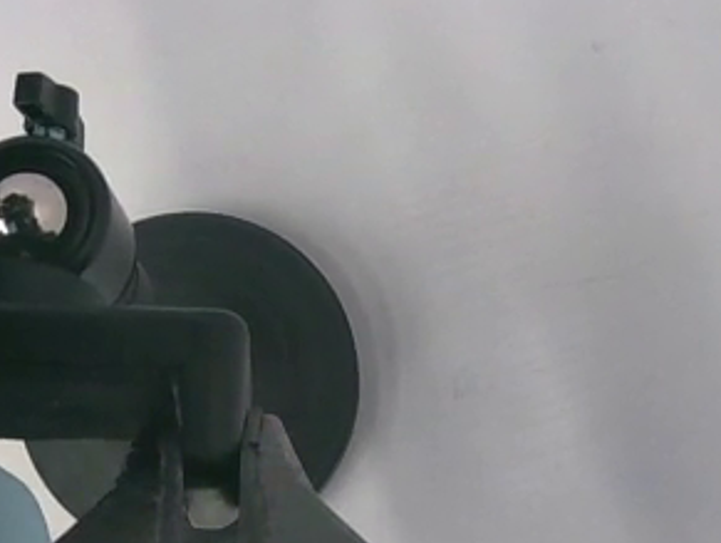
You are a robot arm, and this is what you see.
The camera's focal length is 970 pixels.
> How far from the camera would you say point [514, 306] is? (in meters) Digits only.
0.317
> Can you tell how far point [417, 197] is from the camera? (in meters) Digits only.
0.332
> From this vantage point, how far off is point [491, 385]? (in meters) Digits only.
0.312
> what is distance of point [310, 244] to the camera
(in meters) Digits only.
0.334
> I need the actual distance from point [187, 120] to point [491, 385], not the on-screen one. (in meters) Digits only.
0.146
